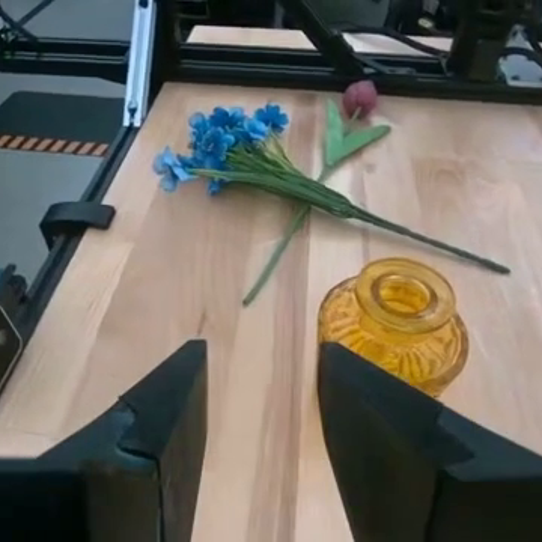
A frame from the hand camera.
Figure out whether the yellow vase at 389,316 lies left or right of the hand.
right

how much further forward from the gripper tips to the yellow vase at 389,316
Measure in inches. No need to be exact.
4 inches

